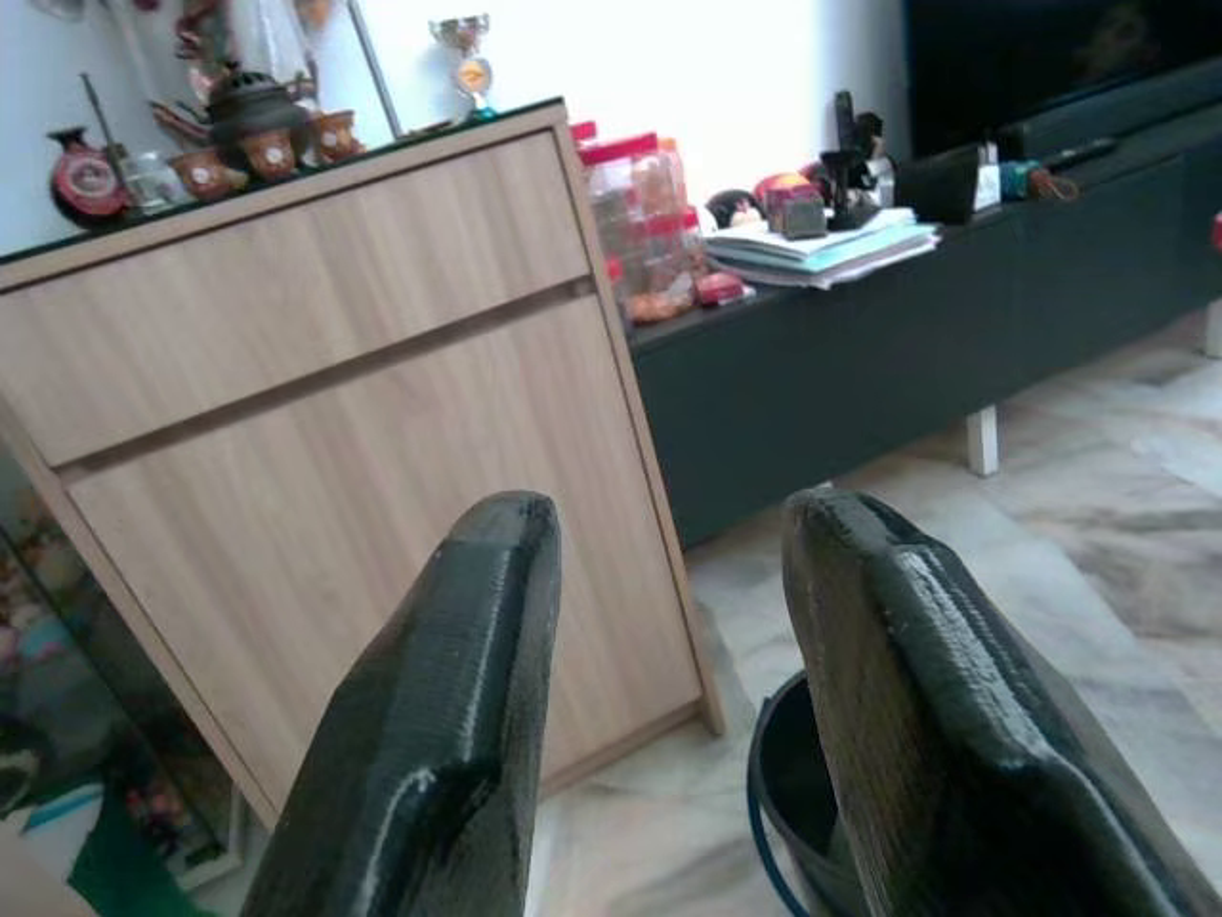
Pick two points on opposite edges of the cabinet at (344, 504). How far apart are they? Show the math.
Real size: about 60.9 cm
Edge pixels: (96, 576), (646, 418)
Size in pixels = sqrt((646 - 96)^2 + (576 - 418)^2) = 572 px
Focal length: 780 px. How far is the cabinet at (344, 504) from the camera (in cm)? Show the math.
Distance from the camera = focal length * real size / size in pixels = 780 * 60.9 / 572 = 83.0 cm
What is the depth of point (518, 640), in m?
0.066
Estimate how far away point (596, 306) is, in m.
0.882
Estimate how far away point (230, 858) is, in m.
1.149
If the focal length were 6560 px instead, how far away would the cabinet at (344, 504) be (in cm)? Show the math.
Distance from the camera = focal length * real size / size in pixels = 6560 * 60.9 / 572 = 698.4 cm
